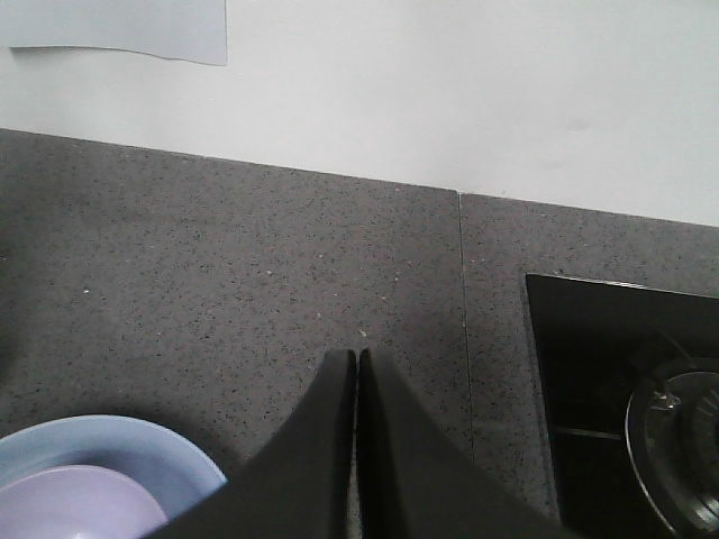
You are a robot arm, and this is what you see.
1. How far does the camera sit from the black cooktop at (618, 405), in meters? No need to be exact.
I'd estimate 0.45 m.
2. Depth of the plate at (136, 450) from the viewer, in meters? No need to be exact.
Estimated at 0.37 m.
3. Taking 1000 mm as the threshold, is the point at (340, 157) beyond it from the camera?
no
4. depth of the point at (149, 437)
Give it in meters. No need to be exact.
Its depth is about 0.37 m.
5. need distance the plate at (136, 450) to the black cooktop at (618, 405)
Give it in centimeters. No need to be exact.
Somewhere around 36 cm.
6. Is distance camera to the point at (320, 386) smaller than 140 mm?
yes
